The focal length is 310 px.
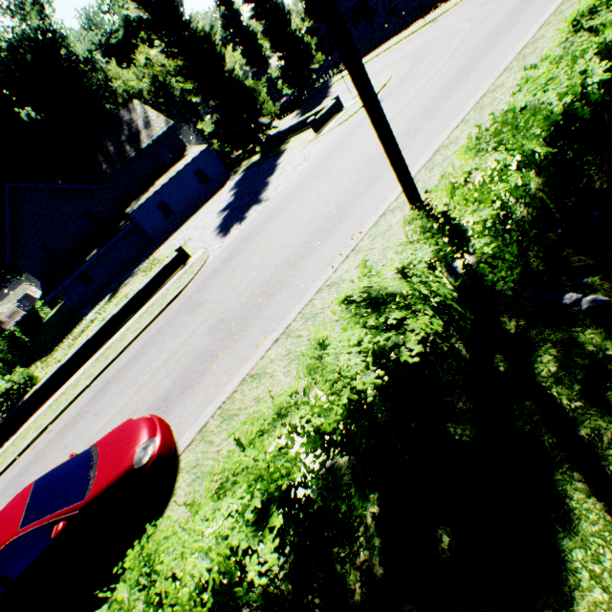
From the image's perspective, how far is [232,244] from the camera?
47.7 feet

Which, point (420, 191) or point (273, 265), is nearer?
point (420, 191)

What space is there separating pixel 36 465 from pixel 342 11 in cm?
4809

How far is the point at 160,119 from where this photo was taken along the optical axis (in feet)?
108

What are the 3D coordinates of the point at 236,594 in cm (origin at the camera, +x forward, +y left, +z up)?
(228, 52, -215)

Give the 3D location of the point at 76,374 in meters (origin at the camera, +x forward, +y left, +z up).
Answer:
(14.96, 11.24, -3.34)

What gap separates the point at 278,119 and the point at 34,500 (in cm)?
4672

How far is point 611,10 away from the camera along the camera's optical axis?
14.5 feet

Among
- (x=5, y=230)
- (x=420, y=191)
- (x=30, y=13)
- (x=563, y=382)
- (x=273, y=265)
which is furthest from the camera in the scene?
(x=30, y=13)

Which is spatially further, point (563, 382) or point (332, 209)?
point (332, 209)

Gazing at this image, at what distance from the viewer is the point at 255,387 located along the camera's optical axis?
6.23 m

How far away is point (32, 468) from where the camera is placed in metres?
10.5

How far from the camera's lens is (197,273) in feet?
48.1

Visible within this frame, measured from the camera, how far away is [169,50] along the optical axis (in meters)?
25.1

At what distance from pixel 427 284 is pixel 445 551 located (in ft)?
8.64

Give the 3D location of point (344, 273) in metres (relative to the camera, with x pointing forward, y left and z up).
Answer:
(7.15, -0.91, 0.77)

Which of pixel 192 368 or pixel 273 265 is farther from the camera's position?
pixel 273 265

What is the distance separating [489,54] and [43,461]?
2168 centimetres

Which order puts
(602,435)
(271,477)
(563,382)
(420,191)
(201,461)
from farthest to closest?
(420,191) > (201,461) > (563,382) > (602,435) > (271,477)

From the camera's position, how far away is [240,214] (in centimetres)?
1766

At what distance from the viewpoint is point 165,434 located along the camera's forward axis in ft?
20.1

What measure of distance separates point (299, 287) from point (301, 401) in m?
5.40

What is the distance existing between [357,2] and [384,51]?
12.2m
